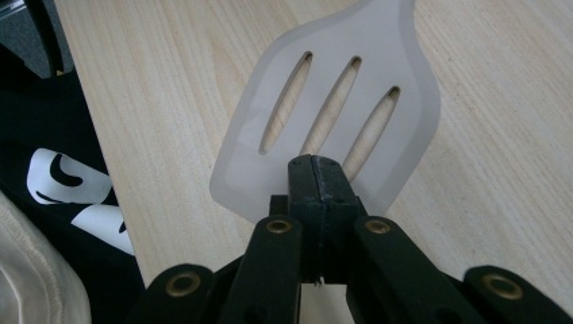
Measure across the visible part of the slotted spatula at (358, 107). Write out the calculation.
Actual size ~ 8.3 cm
Edge pixels: (234, 114), (438, 103)
Apparent size = sqrt((438 - 234)**2 + (114 - 103)**2) = 204 px
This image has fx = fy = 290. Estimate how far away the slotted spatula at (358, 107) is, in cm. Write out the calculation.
Distance = focal length * actual size / apparent size = 290 * 8.3 / 204 = 11.8 cm
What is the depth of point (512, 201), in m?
0.106
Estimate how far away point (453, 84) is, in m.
0.117
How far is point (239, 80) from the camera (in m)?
0.129
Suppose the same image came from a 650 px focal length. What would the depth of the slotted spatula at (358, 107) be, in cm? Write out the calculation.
Distance = focal length * actual size / apparent size = 650 * 8.3 / 204 = 26.4 cm
